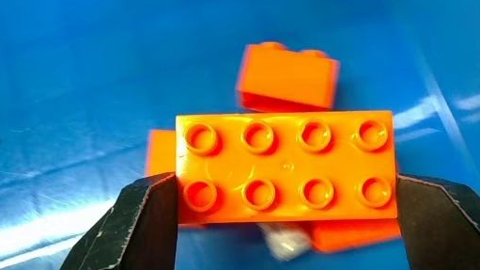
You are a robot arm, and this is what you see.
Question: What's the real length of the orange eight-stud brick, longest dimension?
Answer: 5.9 cm

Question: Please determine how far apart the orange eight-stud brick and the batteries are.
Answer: 2.5 cm

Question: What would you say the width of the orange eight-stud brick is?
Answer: 2.9 cm

